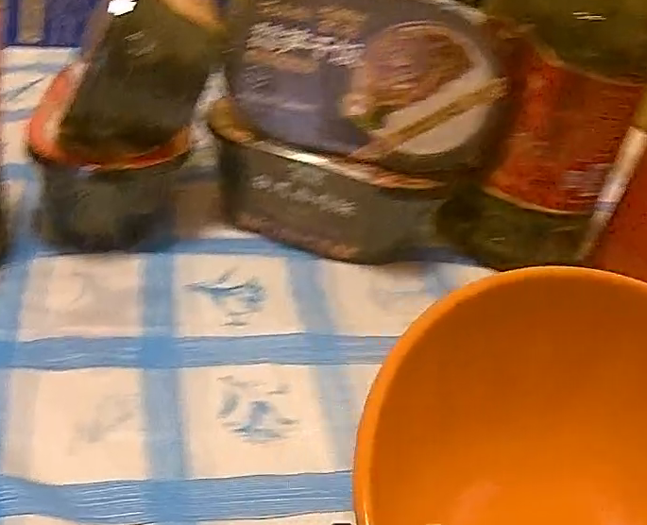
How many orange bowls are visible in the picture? One
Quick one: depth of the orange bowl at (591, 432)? ~20.9 centimetres
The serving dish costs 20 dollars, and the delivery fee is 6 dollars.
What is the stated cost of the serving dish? The serving dish costs 20 dollars.
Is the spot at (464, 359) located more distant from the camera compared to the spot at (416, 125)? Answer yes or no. No
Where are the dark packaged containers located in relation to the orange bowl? Behind the bowl
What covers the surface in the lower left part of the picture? A blue and white checked cloth
